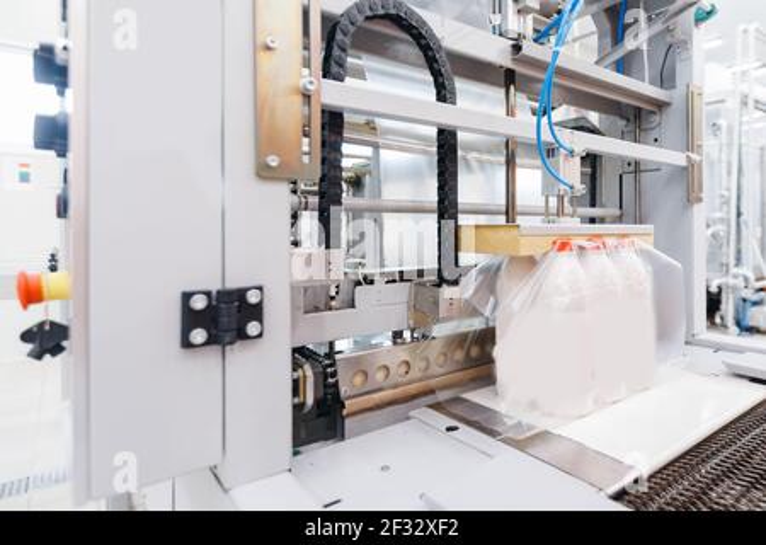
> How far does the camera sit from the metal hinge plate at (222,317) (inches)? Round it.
The metal hinge plate at (222,317) sits about 21in away.
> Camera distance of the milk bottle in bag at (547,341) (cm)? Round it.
Roughly 74cm.
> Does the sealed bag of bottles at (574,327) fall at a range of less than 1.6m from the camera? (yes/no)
Yes.
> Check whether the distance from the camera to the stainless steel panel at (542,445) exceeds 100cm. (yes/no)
No.
